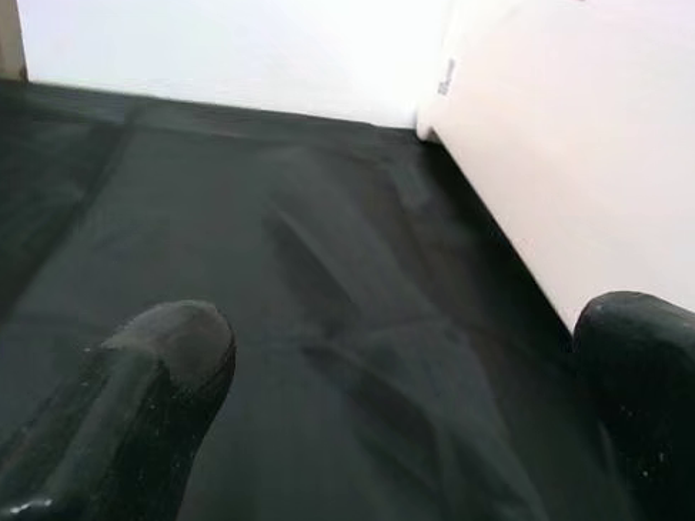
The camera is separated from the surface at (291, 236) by 0.363 metres.
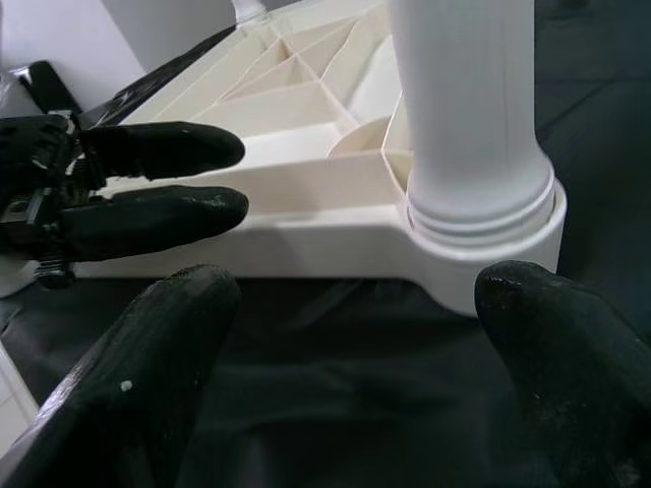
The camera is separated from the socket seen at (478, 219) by 0.124 metres.
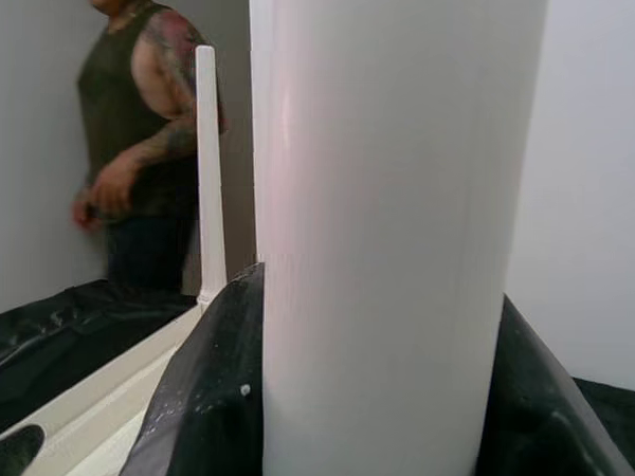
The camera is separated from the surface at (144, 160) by 0.923 metres.
